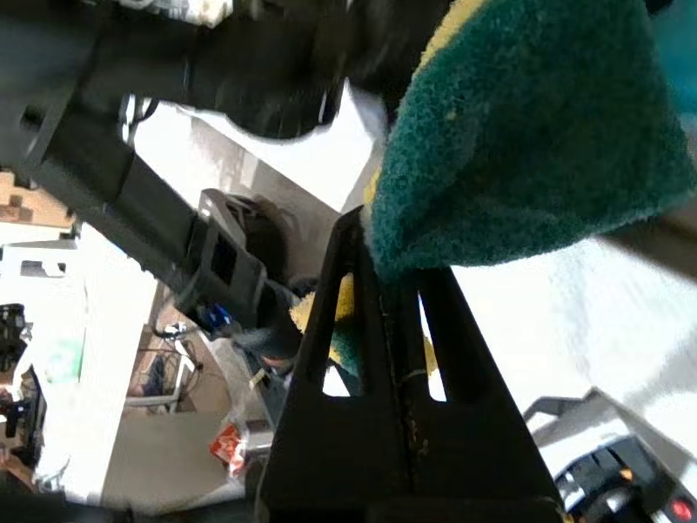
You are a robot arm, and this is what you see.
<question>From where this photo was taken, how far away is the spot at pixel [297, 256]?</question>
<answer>Close to 221.5 cm.</answer>
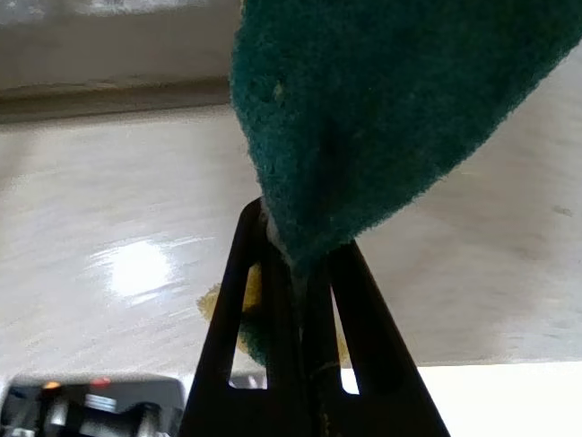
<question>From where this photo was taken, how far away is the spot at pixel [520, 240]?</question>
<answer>Close to 22.4 cm.</answer>
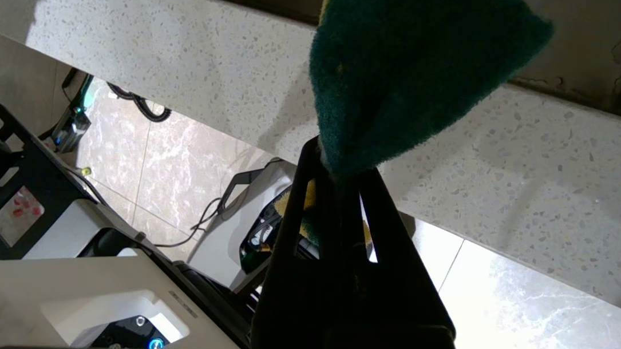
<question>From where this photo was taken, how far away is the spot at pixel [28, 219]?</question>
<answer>Close to 42.3 cm.</answer>
